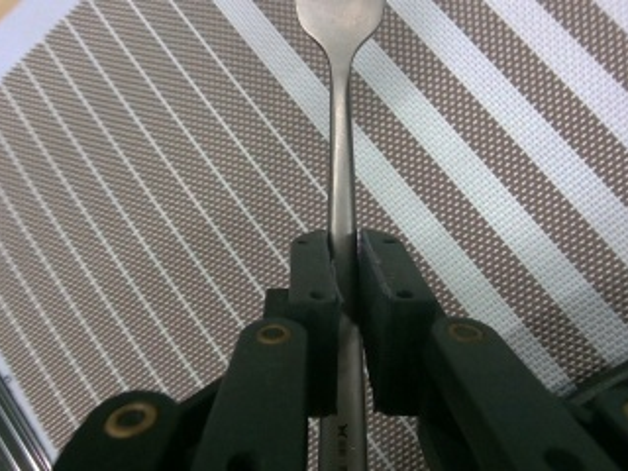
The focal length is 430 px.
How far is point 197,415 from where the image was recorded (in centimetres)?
6.1

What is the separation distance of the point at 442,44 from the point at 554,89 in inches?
1.51

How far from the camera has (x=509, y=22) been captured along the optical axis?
0.457ft

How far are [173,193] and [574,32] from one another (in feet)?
0.476

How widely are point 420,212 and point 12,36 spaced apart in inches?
7.20

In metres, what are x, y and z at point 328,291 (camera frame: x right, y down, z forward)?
(0.003, 0.010, 0.076)

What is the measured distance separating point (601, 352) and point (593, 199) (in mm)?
46

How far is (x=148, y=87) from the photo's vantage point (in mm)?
162

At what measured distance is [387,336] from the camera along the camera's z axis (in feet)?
0.242

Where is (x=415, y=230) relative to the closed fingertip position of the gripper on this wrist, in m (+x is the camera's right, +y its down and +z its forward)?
(0.025, -0.009, 0.027)

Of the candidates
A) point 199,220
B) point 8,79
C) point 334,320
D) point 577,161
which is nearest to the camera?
point 334,320

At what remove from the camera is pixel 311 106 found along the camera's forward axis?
150mm

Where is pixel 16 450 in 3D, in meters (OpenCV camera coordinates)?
(-0.117, 0.085, 0.164)

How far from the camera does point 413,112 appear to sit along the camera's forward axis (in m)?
0.143

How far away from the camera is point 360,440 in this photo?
8.6 cm

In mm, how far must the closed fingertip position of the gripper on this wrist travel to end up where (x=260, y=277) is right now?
46

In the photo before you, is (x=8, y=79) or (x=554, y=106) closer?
(x=554, y=106)

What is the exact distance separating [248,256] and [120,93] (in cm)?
8.3

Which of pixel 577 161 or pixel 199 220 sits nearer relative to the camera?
pixel 577 161

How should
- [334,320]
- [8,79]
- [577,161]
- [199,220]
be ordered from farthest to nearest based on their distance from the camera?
[8,79] > [199,220] > [577,161] > [334,320]

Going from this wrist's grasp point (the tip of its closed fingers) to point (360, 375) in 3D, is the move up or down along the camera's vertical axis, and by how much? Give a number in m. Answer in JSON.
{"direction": "down", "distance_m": 0.021}

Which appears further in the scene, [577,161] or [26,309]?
[26,309]

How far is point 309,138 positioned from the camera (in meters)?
0.149

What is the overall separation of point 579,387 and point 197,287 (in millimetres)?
127

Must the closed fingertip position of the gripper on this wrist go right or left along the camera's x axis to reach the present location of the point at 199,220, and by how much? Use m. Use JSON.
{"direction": "left", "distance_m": 0.050}

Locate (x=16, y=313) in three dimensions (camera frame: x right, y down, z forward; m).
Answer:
(-0.119, 0.031, 0.168)

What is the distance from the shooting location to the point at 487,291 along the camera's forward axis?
0.444 ft
